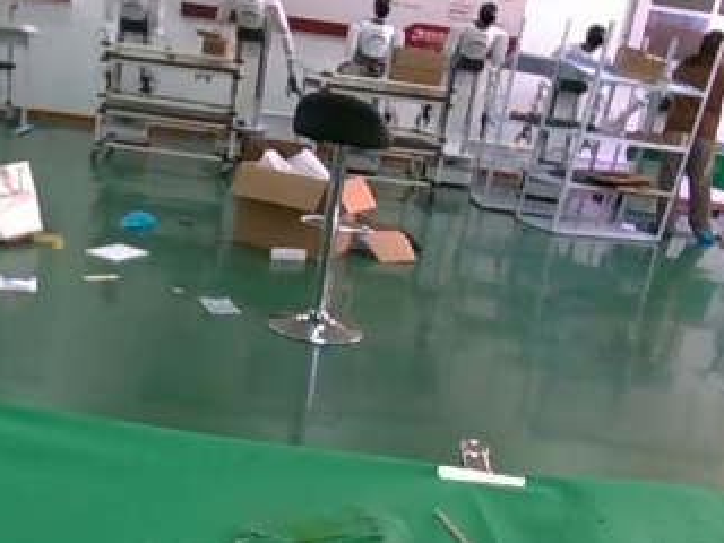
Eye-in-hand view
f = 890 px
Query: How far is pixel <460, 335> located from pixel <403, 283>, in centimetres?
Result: 62.1
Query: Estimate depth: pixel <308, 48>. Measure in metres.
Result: 5.758
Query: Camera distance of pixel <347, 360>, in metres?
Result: 3.005
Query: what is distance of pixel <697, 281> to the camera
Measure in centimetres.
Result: 487.5
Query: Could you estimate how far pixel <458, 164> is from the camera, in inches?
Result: 232.6
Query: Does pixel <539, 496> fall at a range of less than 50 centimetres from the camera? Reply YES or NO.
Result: NO.
